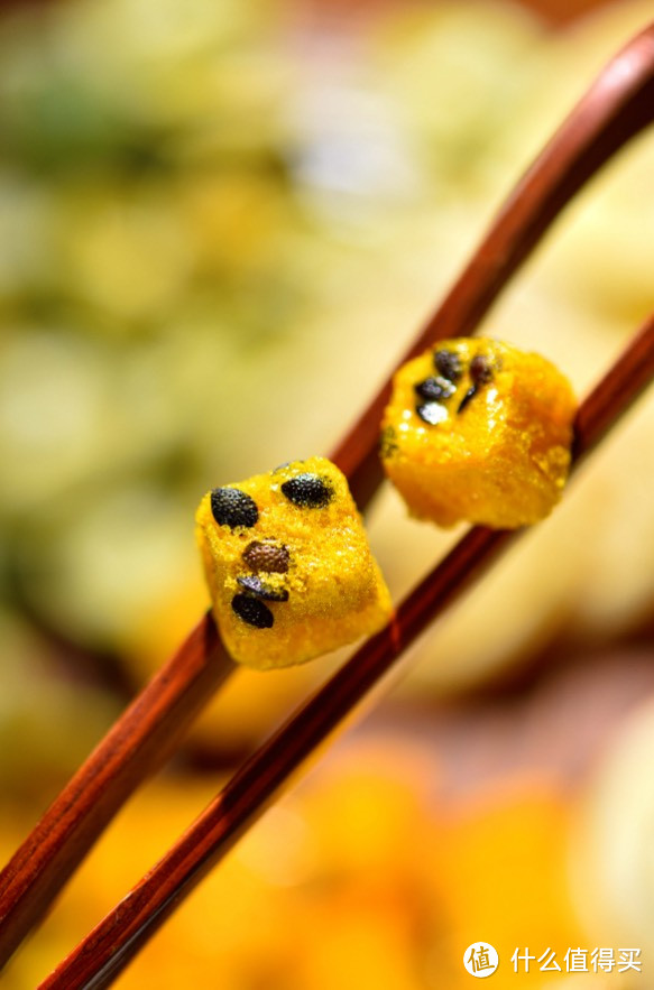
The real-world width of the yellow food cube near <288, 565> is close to 1.7 cm.
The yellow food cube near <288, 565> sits 13.6 cm from the camera.
